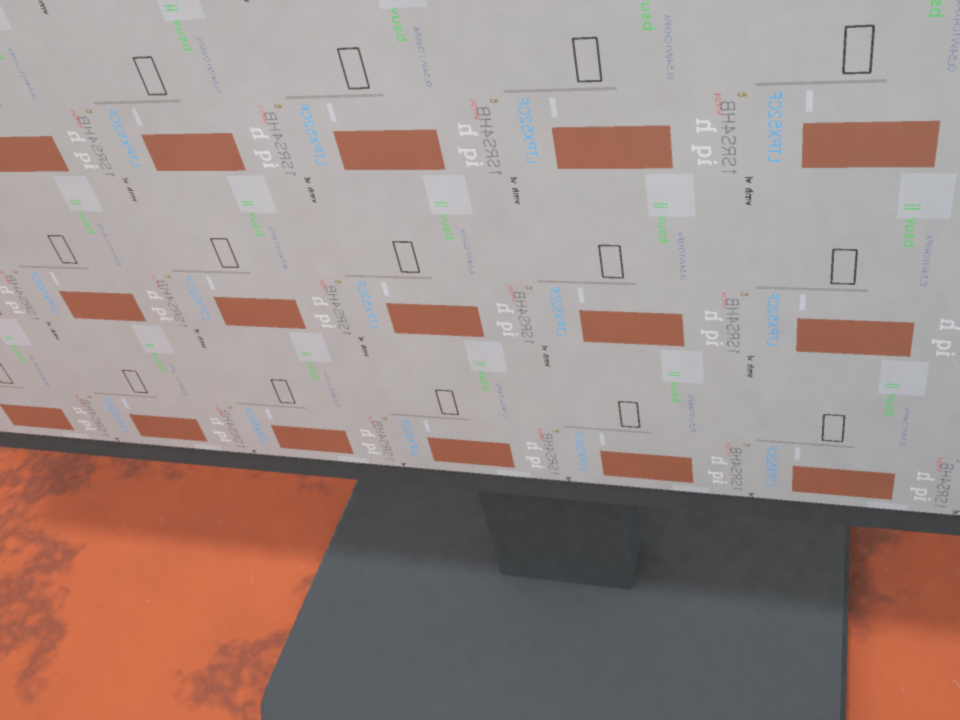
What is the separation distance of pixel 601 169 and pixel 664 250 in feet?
0.100

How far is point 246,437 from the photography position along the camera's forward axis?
0.405 m

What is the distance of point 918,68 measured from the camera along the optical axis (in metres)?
0.239

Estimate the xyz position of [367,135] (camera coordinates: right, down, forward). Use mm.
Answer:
(-31, -62, 292)

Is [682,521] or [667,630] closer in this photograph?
[667,630]

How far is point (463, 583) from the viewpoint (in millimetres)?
443

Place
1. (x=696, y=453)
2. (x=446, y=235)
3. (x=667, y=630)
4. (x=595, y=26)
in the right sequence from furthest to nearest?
(x=667, y=630) → (x=696, y=453) → (x=446, y=235) → (x=595, y=26)

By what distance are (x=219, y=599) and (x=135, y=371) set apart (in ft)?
0.425

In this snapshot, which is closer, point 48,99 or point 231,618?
point 48,99

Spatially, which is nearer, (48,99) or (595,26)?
(595,26)

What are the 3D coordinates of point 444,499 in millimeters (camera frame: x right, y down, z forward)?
(-16, 63, 479)

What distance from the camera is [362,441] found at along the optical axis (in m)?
0.388

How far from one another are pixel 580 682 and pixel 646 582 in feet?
0.168

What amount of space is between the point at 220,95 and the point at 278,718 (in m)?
0.243

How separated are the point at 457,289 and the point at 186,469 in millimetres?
268

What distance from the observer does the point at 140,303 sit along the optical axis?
367mm

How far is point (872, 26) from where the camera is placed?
0.235 metres

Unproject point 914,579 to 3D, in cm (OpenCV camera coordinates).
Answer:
(17.1, 8.7, 41.9)

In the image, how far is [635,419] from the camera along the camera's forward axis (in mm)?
342

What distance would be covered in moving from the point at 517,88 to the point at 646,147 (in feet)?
0.119

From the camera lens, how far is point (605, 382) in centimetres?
33.4

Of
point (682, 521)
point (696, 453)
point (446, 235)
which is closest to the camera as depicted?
point (446, 235)

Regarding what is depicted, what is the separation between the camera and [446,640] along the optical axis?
0.424m
